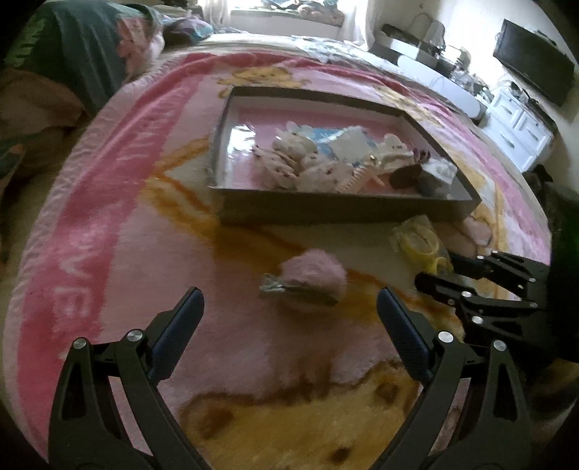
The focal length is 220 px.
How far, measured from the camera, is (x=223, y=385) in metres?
0.100

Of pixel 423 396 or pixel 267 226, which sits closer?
pixel 423 396

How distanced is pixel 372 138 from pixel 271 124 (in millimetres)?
147

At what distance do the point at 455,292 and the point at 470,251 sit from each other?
0.116m

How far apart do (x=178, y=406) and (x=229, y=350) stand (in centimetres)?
5.1

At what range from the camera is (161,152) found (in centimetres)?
21.7

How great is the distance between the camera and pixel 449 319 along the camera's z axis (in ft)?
0.464

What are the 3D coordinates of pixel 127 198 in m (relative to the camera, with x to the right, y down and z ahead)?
(-0.157, -0.031, 0.174)

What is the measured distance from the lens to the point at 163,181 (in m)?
0.191

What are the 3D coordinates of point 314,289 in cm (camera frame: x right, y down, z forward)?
(1.4, 3.2, 11.9)

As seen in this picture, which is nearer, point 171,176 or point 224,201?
point 224,201

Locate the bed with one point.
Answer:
(253, 36)

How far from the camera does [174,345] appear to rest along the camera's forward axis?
0.074m

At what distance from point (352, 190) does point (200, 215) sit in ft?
0.444

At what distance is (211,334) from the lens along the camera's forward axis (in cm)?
11.9

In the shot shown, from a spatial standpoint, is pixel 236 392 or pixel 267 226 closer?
pixel 236 392

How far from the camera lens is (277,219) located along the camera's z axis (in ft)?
0.565

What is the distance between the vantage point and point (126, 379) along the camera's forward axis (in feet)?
0.136
